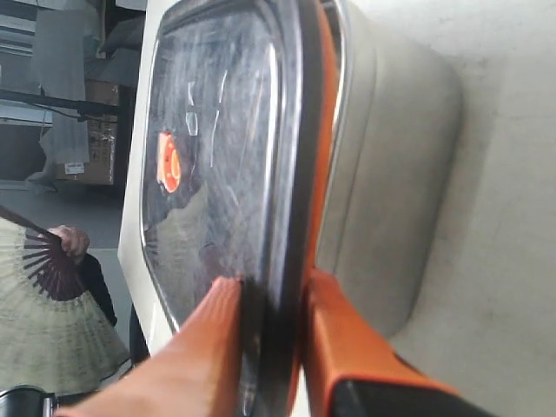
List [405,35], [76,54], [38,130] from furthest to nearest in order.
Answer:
[38,130] → [76,54] → [405,35]

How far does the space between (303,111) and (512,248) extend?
94 millimetres

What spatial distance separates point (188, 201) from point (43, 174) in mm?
2103

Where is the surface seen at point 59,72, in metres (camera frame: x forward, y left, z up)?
(1.844, 0.926, 0.503)

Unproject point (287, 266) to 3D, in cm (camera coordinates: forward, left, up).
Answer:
(9.5, -0.2, -1.7)

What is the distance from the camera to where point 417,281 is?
171 mm

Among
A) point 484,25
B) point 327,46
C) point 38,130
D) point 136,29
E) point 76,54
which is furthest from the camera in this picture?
point 38,130

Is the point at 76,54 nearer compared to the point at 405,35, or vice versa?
the point at 405,35

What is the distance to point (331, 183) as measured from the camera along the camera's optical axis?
0.421ft

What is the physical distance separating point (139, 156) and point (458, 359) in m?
0.700

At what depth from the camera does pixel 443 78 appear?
156 mm

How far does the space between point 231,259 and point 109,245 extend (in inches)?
59.32

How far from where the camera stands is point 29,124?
6.708ft

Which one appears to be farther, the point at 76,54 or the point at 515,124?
the point at 76,54

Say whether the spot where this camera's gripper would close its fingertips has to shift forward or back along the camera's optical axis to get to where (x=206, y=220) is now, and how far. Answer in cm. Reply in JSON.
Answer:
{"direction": "forward", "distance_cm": 2.7}

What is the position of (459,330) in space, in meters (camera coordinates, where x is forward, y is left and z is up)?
(0.156, -0.066, -0.051)

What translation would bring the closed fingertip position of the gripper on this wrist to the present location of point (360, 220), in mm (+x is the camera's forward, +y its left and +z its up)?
(19, -28, 22)

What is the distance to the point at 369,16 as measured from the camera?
8.62 inches

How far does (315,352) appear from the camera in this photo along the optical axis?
3.31 inches

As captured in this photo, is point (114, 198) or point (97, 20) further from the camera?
point (97, 20)

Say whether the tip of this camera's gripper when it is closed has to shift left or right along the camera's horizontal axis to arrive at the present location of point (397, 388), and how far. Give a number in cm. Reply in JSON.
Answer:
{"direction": "right", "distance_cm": 1.9}

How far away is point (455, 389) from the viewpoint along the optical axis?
156mm

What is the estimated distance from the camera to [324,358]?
0.250ft

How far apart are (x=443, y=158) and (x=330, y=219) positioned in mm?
57

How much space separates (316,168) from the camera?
0.305ft

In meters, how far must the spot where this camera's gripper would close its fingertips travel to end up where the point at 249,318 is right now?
0.019
